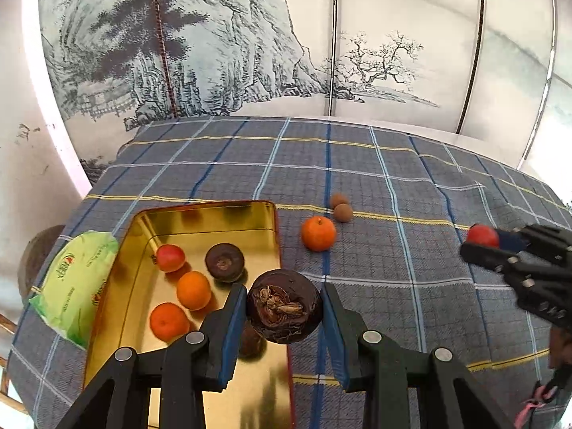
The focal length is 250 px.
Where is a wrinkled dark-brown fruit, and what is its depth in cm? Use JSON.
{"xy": [284, 309], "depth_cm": 10.3}
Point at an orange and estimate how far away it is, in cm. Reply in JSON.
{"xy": [193, 287], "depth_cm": 21.8}
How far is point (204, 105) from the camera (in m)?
0.667
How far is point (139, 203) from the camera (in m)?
0.356
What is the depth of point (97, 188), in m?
0.396
